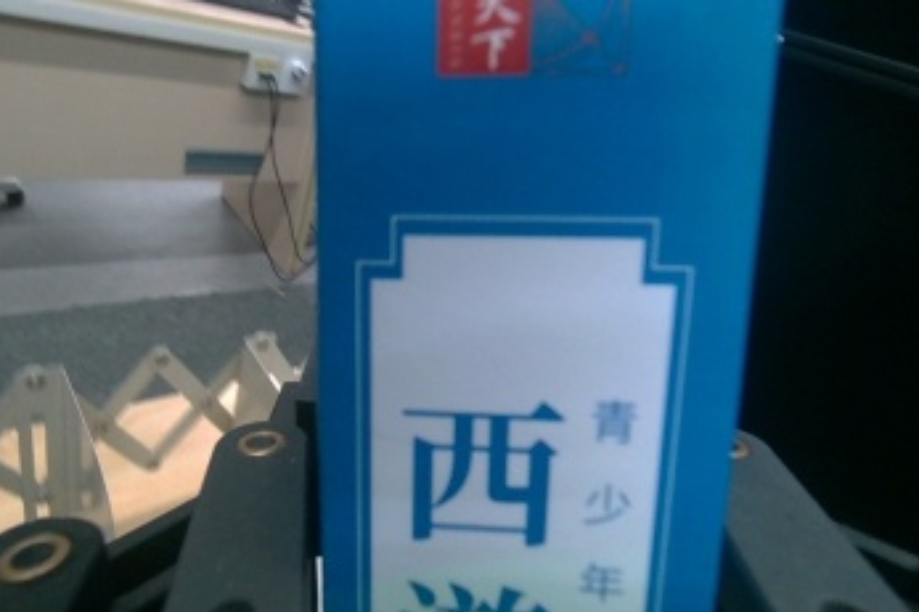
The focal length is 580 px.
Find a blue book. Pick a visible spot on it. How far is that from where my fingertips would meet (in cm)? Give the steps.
Where the fingertips would meet: at (445, 355), depth ~ 11.4 cm
Blue book: at (544, 125), depth ~ 5.2 cm
Forward = object depth - fingertip depth = 5.2 - 11.4 = -6.2 cm
Right of the fingertips ~ 0.4 cm
Down from the fingertips ~ -2.5 cm
Distance = sqrt(forward**2 + right**2 + down**2) = sqrt((-6.2)**2 + 0.4**2 + (-2.5)**2) = 6.7 cm
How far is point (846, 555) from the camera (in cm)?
6.0
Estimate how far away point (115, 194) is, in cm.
203.3
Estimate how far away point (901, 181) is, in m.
0.895
